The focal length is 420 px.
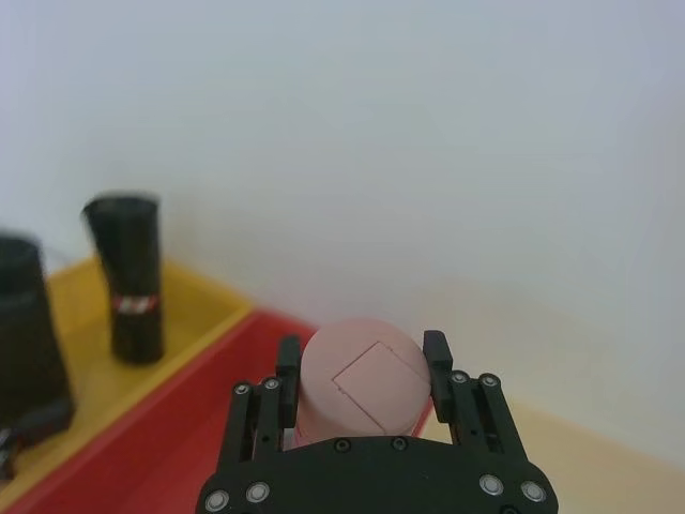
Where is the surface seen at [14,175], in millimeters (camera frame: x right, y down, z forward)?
(-425, -106, 537)

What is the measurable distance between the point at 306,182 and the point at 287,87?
0.077 meters

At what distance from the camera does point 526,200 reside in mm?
281

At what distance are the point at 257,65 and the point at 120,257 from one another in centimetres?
18.8

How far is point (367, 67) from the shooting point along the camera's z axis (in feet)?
0.983

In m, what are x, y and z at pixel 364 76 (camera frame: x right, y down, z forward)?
(0.014, -0.130, 0.303)

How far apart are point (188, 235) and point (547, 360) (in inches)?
14.17

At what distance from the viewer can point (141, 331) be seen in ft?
1.252

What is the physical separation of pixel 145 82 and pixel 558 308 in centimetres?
40.3

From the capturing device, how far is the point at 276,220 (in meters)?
0.386

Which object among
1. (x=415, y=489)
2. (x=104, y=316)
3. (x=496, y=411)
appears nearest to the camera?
(x=415, y=489)

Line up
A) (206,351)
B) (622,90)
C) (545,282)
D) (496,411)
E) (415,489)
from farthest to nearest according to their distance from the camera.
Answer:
(206,351)
(545,282)
(622,90)
(496,411)
(415,489)

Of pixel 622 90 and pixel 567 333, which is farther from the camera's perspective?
pixel 567 333

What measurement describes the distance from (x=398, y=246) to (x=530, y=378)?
146mm

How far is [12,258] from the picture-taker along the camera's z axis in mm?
239

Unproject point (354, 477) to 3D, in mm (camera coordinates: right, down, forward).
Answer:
(3, 54, 102)

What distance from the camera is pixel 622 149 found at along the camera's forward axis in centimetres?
24.5

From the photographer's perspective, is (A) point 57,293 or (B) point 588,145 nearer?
(B) point 588,145

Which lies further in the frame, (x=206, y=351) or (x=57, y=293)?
(x=57, y=293)

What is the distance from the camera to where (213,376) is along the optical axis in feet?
1.152

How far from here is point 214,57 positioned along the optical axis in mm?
347

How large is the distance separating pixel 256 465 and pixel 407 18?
0.277m

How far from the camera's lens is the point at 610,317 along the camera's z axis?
0.930 ft
